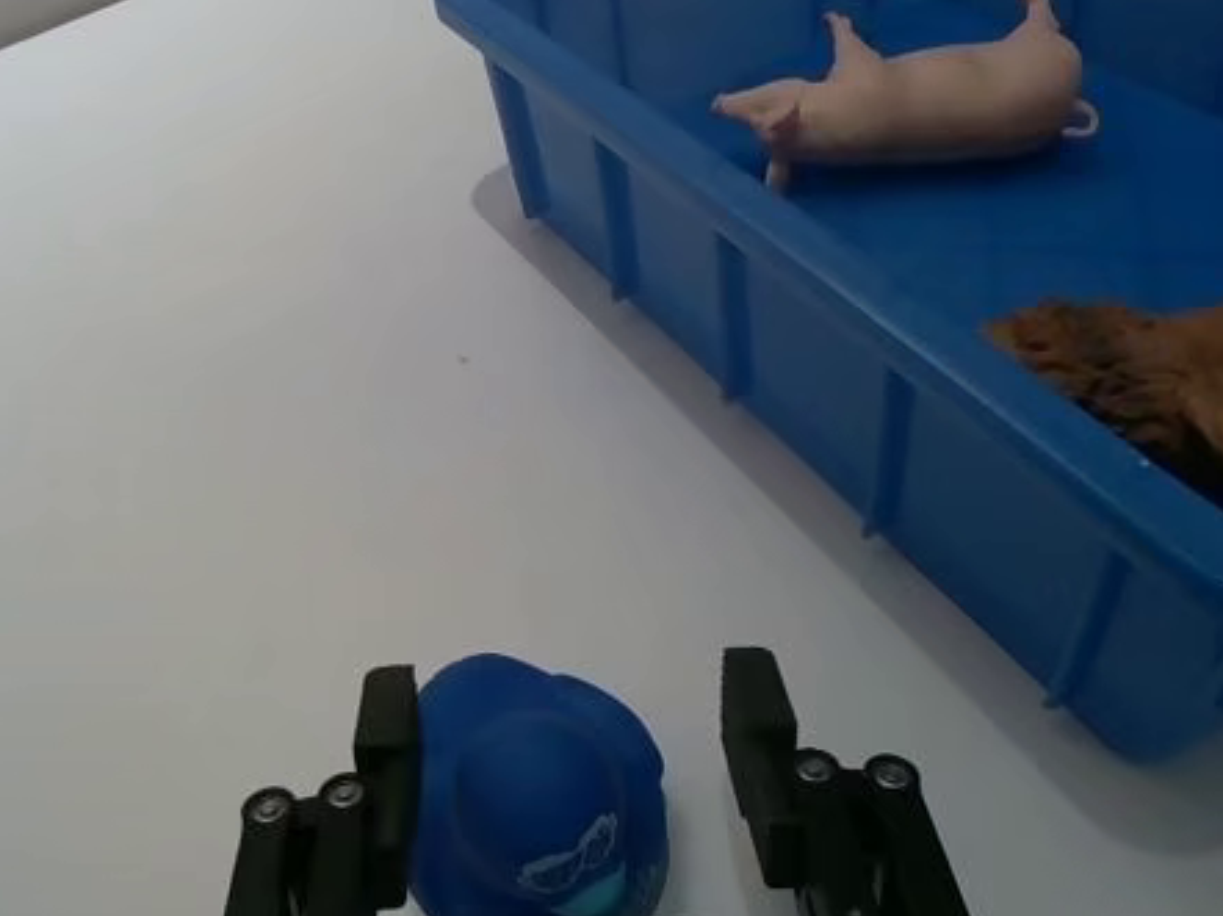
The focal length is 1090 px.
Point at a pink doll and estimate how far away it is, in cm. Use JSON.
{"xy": [920, 103], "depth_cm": 27.9}
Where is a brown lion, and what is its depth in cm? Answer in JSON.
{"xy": [1185, 366], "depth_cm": 19.7}
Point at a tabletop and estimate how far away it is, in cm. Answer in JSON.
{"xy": [40, 408], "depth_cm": 29.6}
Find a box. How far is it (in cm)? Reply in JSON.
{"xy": [729, 339], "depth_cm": 23.3}
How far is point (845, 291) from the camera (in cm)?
17.5
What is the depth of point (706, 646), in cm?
21.6
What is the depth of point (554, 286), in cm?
29.7
